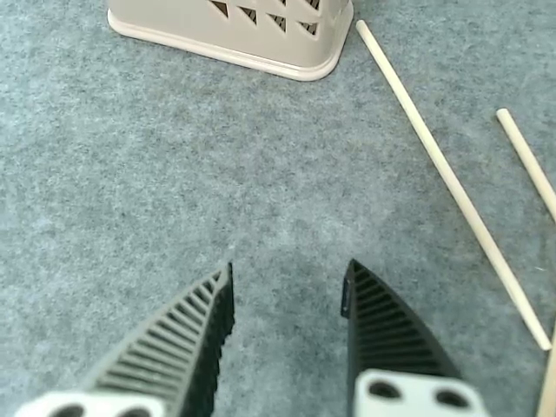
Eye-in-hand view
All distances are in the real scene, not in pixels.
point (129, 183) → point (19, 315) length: 0.080 metres
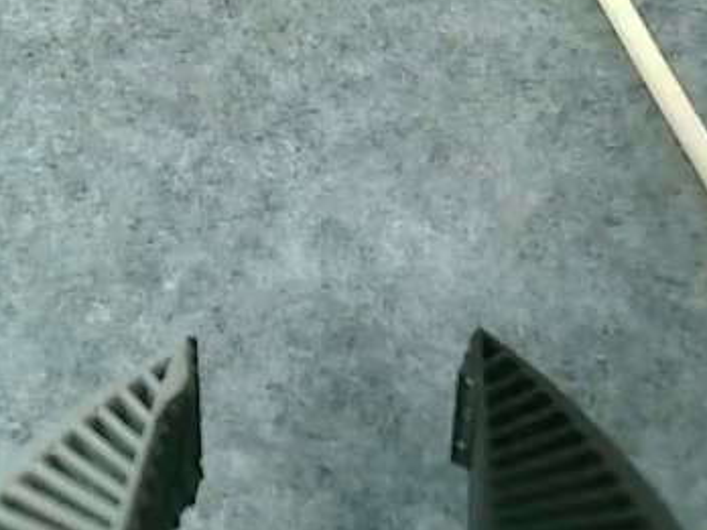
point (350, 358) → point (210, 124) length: 0.061 metres
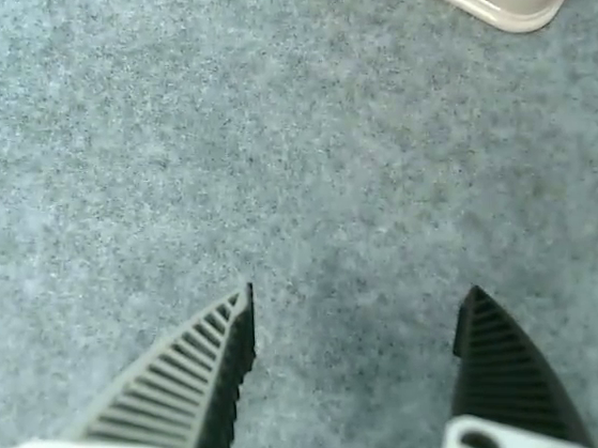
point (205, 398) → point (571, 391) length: 0.141 metres
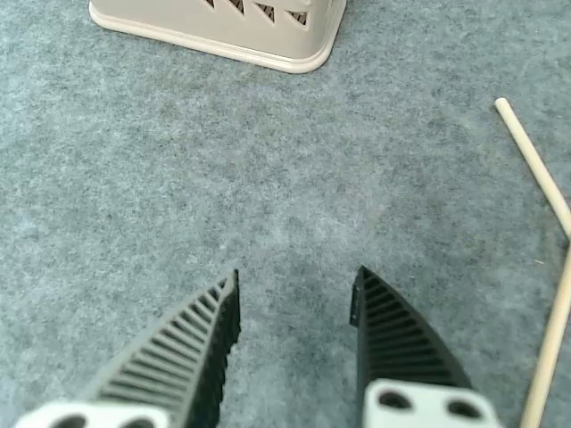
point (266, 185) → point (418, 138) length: 0.083 metres
